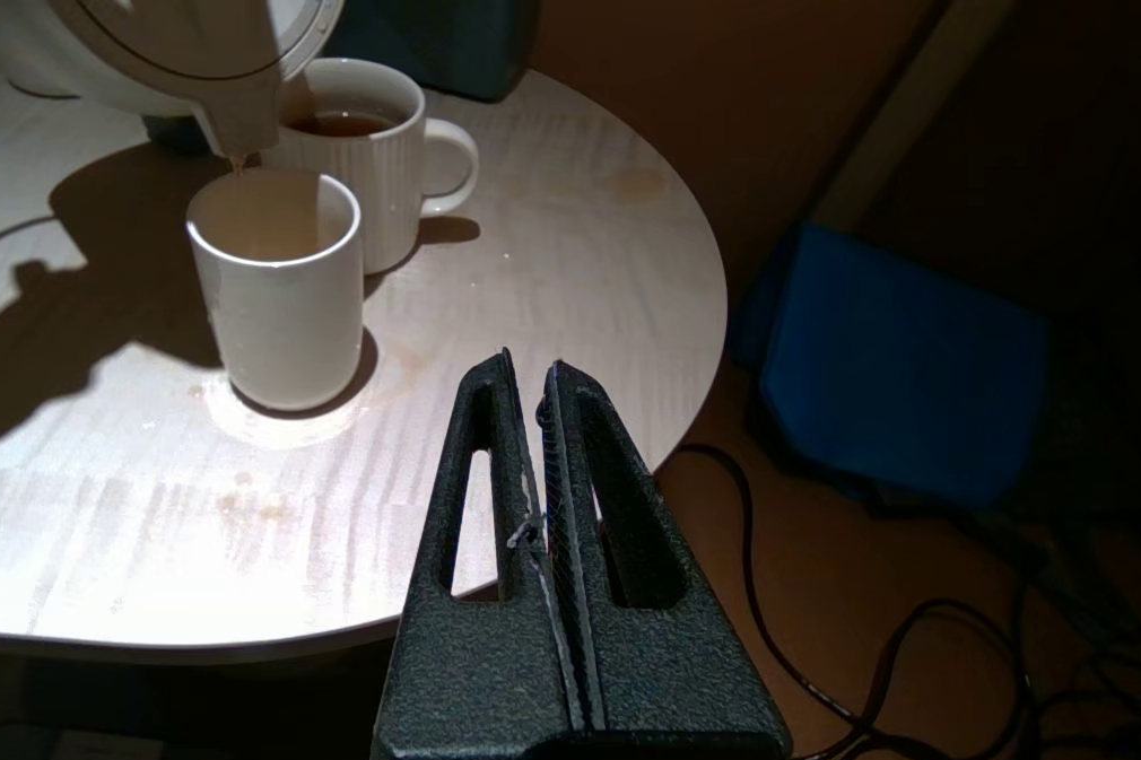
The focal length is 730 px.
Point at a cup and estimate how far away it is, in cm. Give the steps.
Position in the image: (275, 218)
Endpoints: (272, 168), (278, 409)
Apparent size = √((278 - 272)² + (409 - 168)²) = 241 px
True size ≈ 11.4 cm
Distance from the camera = focal length × true size / apparent size = 730 × 11.4 / 241 = 34.5 cm
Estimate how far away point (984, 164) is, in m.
0.698
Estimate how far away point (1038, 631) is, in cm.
67.1
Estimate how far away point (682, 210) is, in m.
0.533
